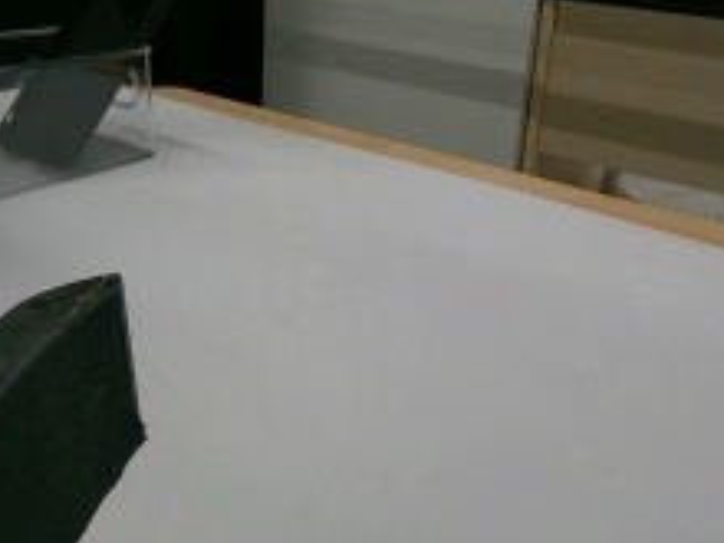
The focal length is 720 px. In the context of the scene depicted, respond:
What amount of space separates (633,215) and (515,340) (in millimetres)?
232

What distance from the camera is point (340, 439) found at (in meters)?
0.244

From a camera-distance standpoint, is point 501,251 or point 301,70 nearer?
point 501,251

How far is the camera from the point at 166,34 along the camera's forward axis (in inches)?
60.16

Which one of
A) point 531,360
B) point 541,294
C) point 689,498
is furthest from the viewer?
point 541,294

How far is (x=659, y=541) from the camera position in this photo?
20.6 centimetres

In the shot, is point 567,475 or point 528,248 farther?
point 528,248

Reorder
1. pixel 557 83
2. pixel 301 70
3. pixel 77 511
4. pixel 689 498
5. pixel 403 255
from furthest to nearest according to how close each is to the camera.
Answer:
1. pixel 301 70
2. pixel 557 83
3. pixel 403 255
4. pixel 689 498
5. pixel 77 511

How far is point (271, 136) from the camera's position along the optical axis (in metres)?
0.556

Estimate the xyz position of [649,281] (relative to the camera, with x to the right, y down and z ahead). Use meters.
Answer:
(0.146, 0.005, 0.355)

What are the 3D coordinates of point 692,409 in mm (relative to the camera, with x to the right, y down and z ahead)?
(124, 52, 263)

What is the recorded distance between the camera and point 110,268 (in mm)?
352

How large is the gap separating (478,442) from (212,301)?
0.463 feet

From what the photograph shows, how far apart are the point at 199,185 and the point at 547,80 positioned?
1197 millimetres

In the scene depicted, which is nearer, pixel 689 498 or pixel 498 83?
pixel 689 498

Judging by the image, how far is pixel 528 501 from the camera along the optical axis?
220mm

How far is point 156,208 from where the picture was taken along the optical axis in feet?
1.373

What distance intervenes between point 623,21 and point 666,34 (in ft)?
0.284

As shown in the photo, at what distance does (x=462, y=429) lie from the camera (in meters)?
0.250

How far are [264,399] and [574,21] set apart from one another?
53.30 inches

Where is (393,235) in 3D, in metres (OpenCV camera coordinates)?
(0.018, -0.020, 0.397)

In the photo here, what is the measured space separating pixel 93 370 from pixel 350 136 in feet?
1.770

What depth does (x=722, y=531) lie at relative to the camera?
0.210m
